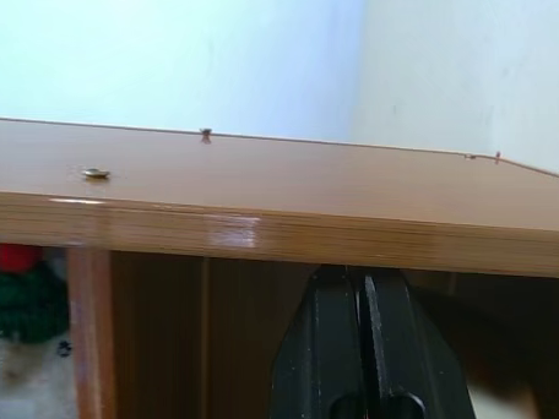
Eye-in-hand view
<question>Depth reading at pixel (291, 239)?
A. 9 centimeters
B. 20 centimeters</question>
<answer>A. 9 centimeters</answer>
<question>Could you check if pixel (535, 262) is closer to the camera than 20 centimeters?
A. No
B. Yes</question>
<answer>B. Yes</answer>
<question>Depth estimate for pixel (353, 324), please.
A. 8 centimeters
B. 5 centimeters</question>
<answer>A. 8 centimeters</answer>
<question>Who's farther from the camera here, pixel (353, 279) or pixel (352, 404)?
A. pixel (352, 404)
B. pixel (353, 279)</question>
<answer>B. pixel (353, 279)</answer>
<question>I need the actual distance from pixel (535, 262) to pixel (352, 404), not the on-screen one. Round it.</question>
<answer>6 centimeters.</answer>
<question>How far do you reckon pixel (291, 239) is from pixel (353, 324)?
A. 1 centimeter
B. 2 centimeters</question>
<answer>B. 2 centimeters</answer>
